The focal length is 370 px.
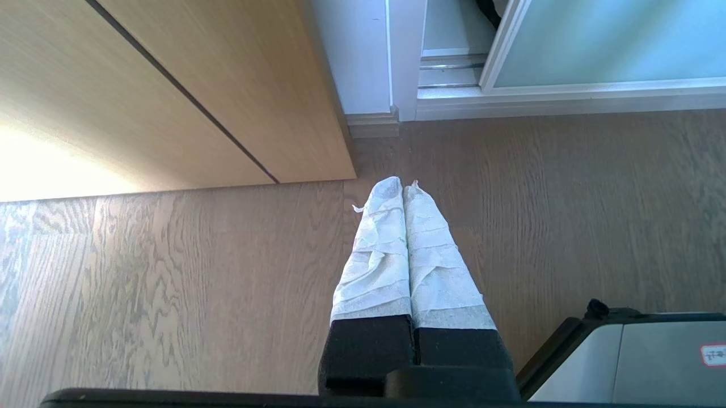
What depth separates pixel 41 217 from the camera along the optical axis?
786 millimetres

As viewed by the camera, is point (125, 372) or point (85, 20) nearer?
point (85, 20)

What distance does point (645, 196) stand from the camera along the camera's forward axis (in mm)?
718

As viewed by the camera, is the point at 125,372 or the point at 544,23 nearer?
the point at 544,23

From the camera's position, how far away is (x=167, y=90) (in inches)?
16.16

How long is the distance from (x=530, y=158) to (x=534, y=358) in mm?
411

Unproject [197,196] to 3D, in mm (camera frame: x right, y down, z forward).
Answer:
(-342, -25, 765)

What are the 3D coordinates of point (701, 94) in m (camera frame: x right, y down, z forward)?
(0.653, -0.220, 0.707)

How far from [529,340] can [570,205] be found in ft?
0.895

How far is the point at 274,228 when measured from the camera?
74.7 cm

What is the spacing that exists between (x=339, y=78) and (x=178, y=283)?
502 mm

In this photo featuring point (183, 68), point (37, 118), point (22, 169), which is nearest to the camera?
point (183, 68)

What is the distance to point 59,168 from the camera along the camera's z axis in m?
0.619

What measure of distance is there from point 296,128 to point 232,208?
321 mm

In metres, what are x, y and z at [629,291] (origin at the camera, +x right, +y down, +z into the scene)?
(0.495, 0.154, 0.680)

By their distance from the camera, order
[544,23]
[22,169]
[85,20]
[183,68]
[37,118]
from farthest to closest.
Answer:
[22,169] > [544,23] > [37,118] > [183,68] > [85,20]

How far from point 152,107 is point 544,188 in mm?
687

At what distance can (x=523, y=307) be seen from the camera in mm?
687

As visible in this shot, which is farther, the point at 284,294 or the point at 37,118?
the point at 284,294

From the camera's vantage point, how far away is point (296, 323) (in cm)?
70.0

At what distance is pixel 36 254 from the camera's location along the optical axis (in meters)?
0.769

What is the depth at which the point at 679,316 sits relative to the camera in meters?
0.422

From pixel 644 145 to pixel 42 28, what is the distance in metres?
0.946
